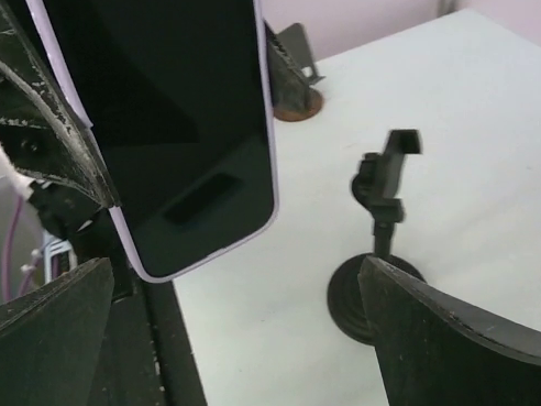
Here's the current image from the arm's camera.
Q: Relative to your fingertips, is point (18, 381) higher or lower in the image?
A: In the image, point (18, 381) appears lower than the fingertips.
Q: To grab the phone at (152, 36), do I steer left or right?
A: Left, judging by the image.
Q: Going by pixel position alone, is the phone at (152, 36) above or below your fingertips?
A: The phone at (152, 36) appears above the fingertips in the image.
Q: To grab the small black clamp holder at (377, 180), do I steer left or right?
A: Right, judging by the image.
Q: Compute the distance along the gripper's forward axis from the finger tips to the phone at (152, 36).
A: 5.2 cm from the fingertips.
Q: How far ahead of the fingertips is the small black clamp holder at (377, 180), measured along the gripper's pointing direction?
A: 14.2 cm in the pointing direction.
